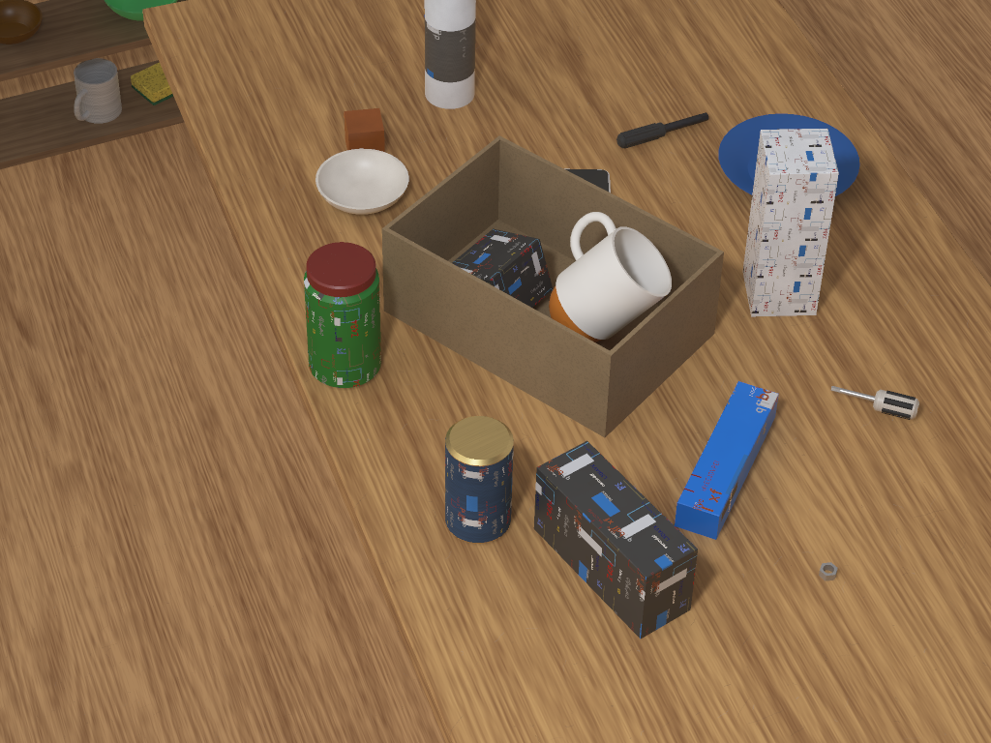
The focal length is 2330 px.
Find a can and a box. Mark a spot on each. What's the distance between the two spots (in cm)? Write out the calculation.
Can: at (478, 479), depth ~ 223.9 cm
Box: at (726, 460), depth ~ 234.5 cm
Offset across the image ~ 24.9 cm
Depth offset = 234.5 - 223.9 = 10.6 cm
Straight-line distance = sqrt(offset across the image**2 + depth offset**2) = sqrt(24.9**2 + 10.6**2) = 27.1 cm
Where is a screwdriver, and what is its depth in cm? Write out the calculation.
Location: (887, 402)
Edges: (831, 388), (917, 410)
Span in pixels = sqrt((917 - 831)**2 + (410 - 388)**2) = 89 px
Physical span ~ 9.3 cm
Distance from the camera = focal length * physical span / span in pixels = 2330 * 9.3 / 89 = 243.5 cm
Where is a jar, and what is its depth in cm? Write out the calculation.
Location: (343, 314)
Edges: (340, 242), (345, 387)
Span in pixels = sqrt((345 - 340)**2 + (387 - 242)**2) = 145 px
Physical span ~ 15.7 cm
Distance from the camera = focal length * physical span / span in pixels = 2330 * 15.7 / 145 = 252.3 cm
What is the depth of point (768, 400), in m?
2.406
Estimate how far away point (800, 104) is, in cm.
281.0
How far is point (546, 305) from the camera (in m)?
2.550
